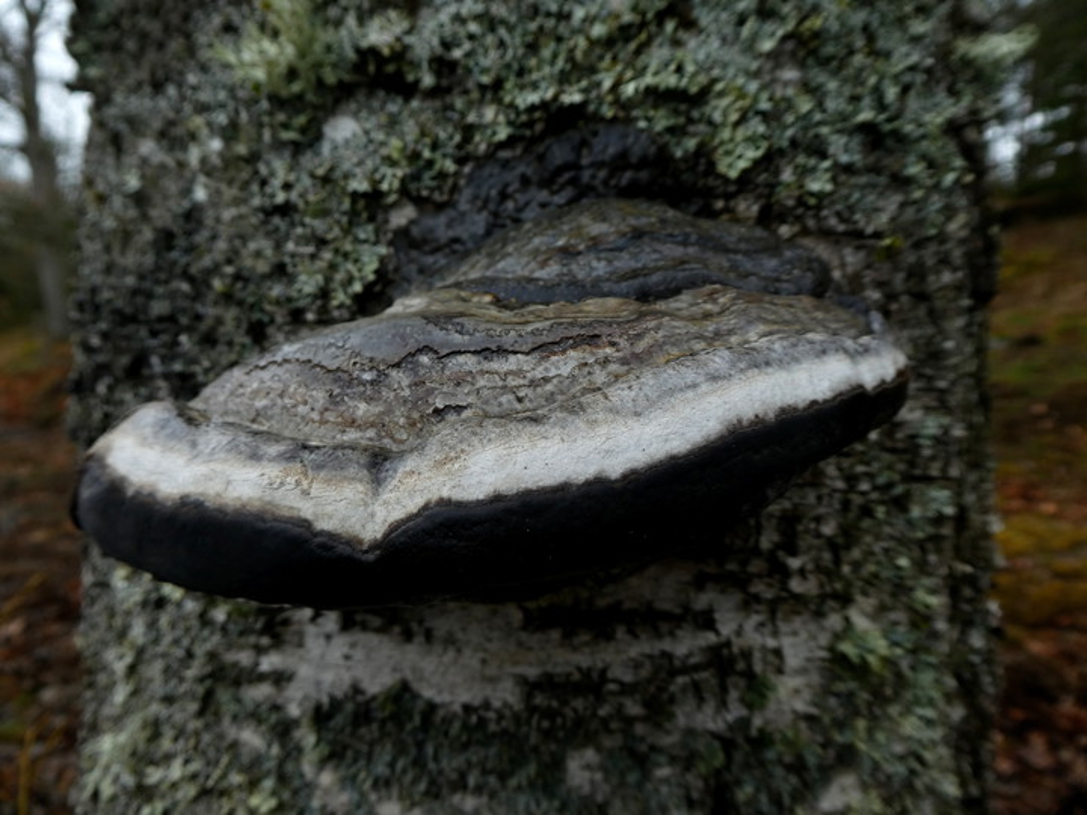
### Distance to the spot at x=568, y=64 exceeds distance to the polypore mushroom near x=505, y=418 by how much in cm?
Approximately 8cm

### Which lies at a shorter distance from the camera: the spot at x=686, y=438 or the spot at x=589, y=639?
The spot at x=686, y=438

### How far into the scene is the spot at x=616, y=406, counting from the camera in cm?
Approximately 18cm

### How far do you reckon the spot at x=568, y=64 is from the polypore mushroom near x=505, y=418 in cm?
Approximately 14cm

